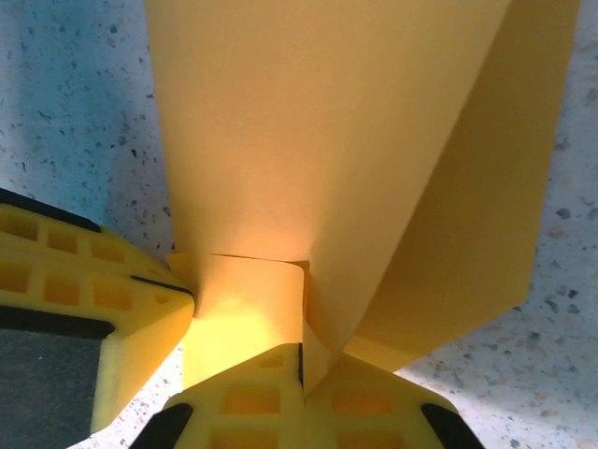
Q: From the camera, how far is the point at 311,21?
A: 83 mm
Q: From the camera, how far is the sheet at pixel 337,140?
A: 89 mm
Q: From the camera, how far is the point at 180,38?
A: 97 mm
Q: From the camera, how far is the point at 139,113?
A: 110 mm
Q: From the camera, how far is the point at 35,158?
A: 136 mm
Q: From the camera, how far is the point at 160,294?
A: 106 mm
